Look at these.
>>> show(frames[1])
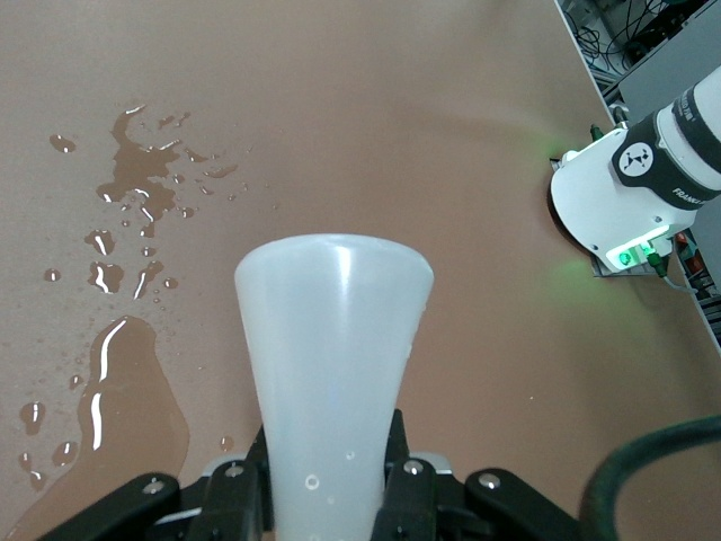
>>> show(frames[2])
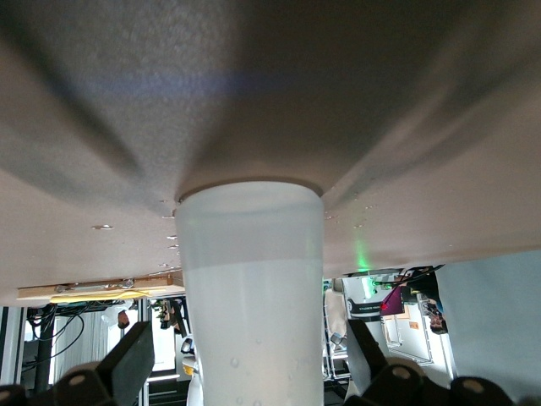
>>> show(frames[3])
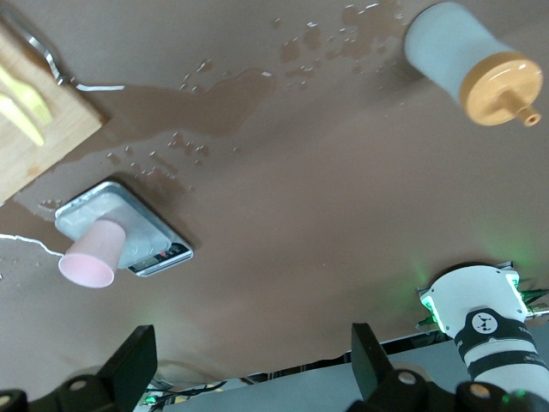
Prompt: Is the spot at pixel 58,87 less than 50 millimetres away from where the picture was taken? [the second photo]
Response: No

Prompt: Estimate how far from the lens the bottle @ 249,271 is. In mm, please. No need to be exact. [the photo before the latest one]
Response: Roughly 129 millimetres from the viewpoint.

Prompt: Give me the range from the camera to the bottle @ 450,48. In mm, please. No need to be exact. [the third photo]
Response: Looks like 301 millimetres.

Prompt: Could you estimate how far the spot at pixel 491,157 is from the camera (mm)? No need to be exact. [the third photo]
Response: 482 millimetres or so.

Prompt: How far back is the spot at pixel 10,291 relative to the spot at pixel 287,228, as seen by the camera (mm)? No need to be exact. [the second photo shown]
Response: 378 millimetres farther.

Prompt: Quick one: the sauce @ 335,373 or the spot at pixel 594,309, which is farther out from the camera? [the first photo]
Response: The spot at pixel 594,309, I'd say.

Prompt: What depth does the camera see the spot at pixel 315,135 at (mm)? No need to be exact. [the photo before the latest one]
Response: Roughly 100 millimetres from the viewpoint.

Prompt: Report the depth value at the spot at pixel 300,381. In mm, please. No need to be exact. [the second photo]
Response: Somewhere near 130 millimetres.

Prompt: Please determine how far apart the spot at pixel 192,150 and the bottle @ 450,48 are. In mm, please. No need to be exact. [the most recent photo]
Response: Close to 342 millimetres.

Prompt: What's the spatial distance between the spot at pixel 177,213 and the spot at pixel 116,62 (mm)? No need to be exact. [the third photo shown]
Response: I get 252 millimetres.

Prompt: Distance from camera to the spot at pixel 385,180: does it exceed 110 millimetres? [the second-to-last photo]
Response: Yes

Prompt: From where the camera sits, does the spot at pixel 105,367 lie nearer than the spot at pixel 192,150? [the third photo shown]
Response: Yes

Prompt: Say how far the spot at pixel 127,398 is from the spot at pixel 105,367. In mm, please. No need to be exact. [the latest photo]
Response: About 15 millimetres.

